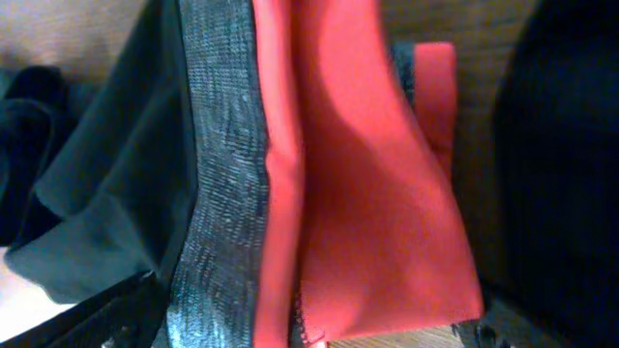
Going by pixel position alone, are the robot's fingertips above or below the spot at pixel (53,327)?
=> above
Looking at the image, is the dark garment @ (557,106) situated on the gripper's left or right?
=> right
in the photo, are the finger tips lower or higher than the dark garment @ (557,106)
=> lower
